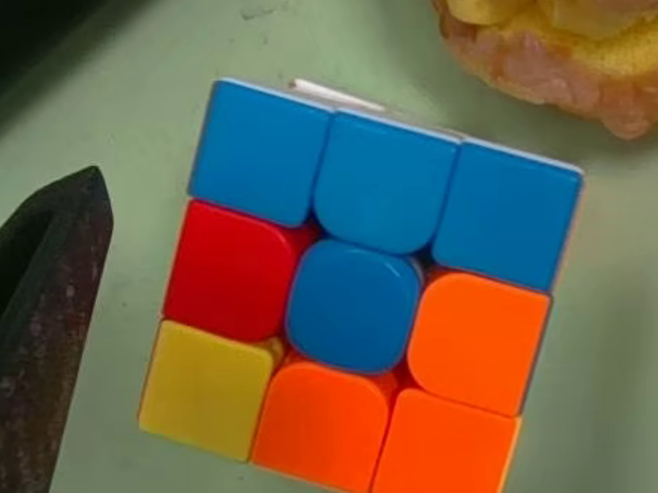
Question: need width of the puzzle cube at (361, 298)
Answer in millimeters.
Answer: Roughly 55 mm.

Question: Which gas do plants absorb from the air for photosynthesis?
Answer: Plants absorb carbon dioxide from the air for photosynthesis.

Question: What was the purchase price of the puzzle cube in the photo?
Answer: The purchase price cannot be determined from the photo.

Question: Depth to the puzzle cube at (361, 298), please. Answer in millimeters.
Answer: Roughly 141 mm.

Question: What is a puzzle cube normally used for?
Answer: Recreational puzzle solving

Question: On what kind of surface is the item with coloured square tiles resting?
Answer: It is resting on a pale green surface.

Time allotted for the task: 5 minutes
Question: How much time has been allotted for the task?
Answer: The time allotted for the task is 5 minutes.

